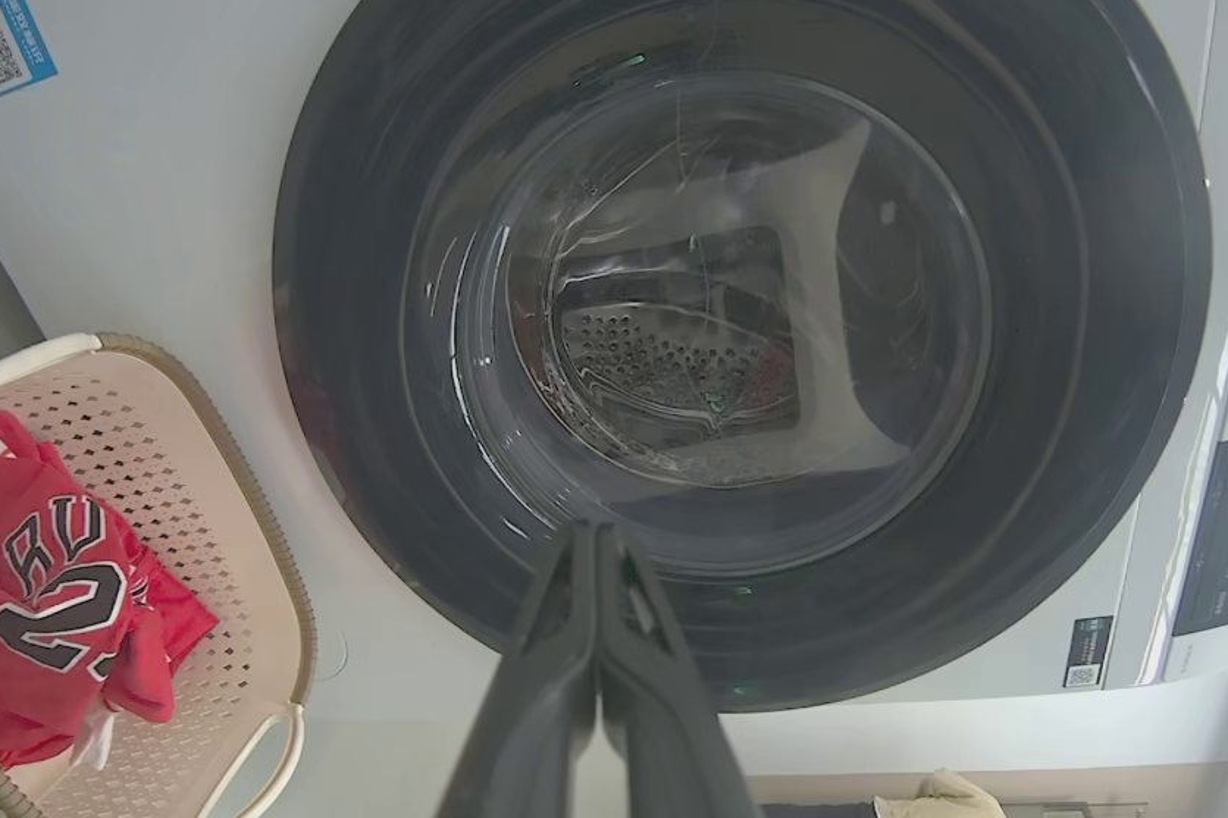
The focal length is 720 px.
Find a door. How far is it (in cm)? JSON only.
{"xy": [1109, 266], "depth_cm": 31.4}
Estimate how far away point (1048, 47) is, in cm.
27.5
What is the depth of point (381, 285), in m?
0.35
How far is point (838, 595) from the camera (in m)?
0.42
